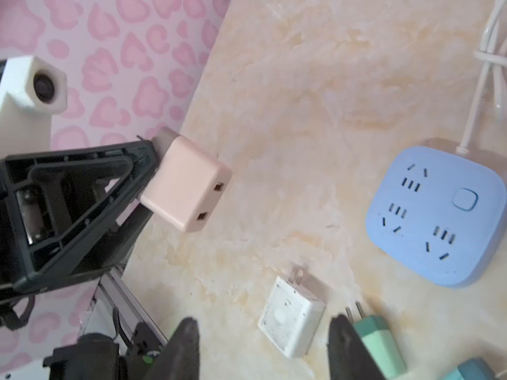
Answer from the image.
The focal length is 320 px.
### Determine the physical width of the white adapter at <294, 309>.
I'd estimate 5.6 centimetres.

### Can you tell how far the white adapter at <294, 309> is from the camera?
I'd estimate 33.0 centimetres.

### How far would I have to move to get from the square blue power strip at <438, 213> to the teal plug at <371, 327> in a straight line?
It's about 10.8 centimetres.

